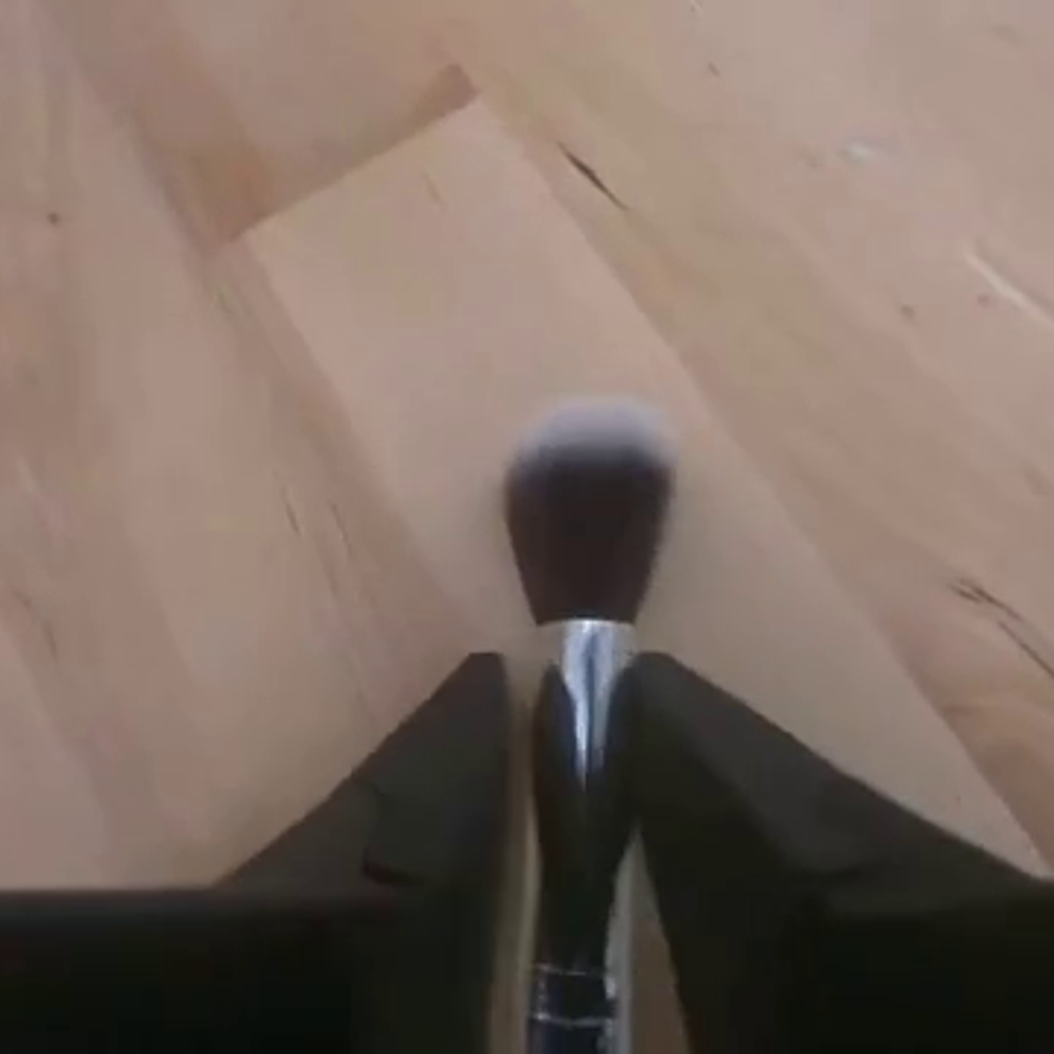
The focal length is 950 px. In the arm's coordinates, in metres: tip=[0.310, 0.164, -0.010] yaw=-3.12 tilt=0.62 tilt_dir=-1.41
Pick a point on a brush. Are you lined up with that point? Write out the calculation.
Brush: pixel (587, 543)
Going straight down, the gripper lands at: (575, 694)
Offset right in the image ≈ 0.001 m
Offset up in the image ≈ 0.016 m
Image right, in the arm's axes = (cos(yaw), sin(yaw)) = (cos(-3.12), sin(-3.12)) = (-1.000, -0.022)
Image up, in the arm's axes = (-sin(yaw), cos(yaw)) = (0.022, -1.000)
Move = offset right × image right + offset up × image up = 0.001 × (-1.000, -0.022) + 0.016 × (0.022, -1.000) = (-0.001, -0.016) m
New position = tip + move = (0.310, 0.164) + (-0.001, -0.016) = (0.309, 0.148) m
Distance to move = √((-0.001)² + (-0.016)²) = 0.016 m
Lined up (within 0.02 m)? 0.016 < 0.02, so yes
